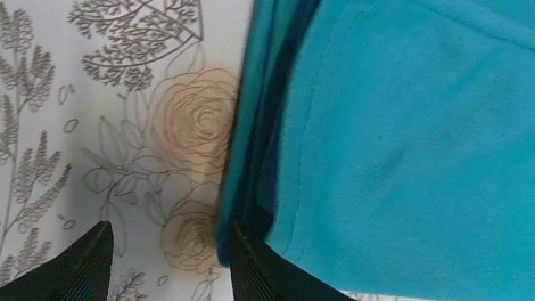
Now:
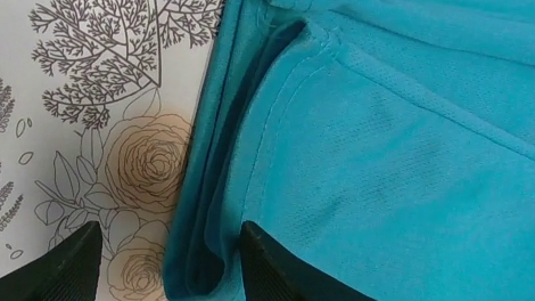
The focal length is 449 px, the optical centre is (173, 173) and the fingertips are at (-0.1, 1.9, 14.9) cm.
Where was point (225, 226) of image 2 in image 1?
[279, 184]
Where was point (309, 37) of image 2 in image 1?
out of view
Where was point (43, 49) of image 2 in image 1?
[79, 11]
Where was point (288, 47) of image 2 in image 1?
out of view
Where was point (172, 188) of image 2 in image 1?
[222, 147]
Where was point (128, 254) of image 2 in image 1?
[181, 219]
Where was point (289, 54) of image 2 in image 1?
out of view
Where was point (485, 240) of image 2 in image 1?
out of view
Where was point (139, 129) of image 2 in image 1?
[183, 87]
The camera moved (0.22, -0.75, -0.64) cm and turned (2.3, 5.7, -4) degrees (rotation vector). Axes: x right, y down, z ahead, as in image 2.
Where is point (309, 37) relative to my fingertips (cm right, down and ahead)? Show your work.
Same point in image 1: out of view, so can't triangulate
Estimated depth: about 14.4 cm
Right of the camera = (x - centre x) * depth / focal length = (309 - 173) * 14.4 / 449 = 4.4 cm
Down from the camera = (y - centre y) * depth / focal length = (37 - 173) * 14.4 / 449 = -4.4 cm
From the fingertips = (right, down, depth) - fingertips = (4.4, -4.4, 14.4) - (-0.1, 1.9, 14.9) = (4.5, -6.3, -0.5) cm
If I closed now, would that point be between the fingertips? no
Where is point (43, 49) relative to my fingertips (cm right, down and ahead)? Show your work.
Same point in image 1: (79, 11)
Lens distortion: small
Corrected for the turn = (79, 11) rotated by (-2.3, -5.7, 4) degrees = (44, 20)
Parallax in y = 20 - 49 = -29 px
Pixels from centre = 20 - 173 = -153 px
Depth = (focal length * move down - pixels from centre * move ahead) / parallax = (449 * (-0.75) - (-153) * (-0.64)) / (-29) = (-336.75 - 97.92) / (-29) = -434.67 / (-29) = 15.0 cm
Right of the camera = (x - centre x) * depth / focal length = (43 - 173) * 15.0 / 449 = -4.3 cm
Down from the camera = (y - centre y) * depth / focal length = (49 - 173) * 15.0 / 449 = -4.1 cm
From the fingertips = (right, down, depth) - fingertips = (-4.3, -4.1, 15.0) - (-0.1, 1.9, 14.9) = (-4.2, -6.0, 0.1) cm
If I closed now, would that point be between the fingertips? no
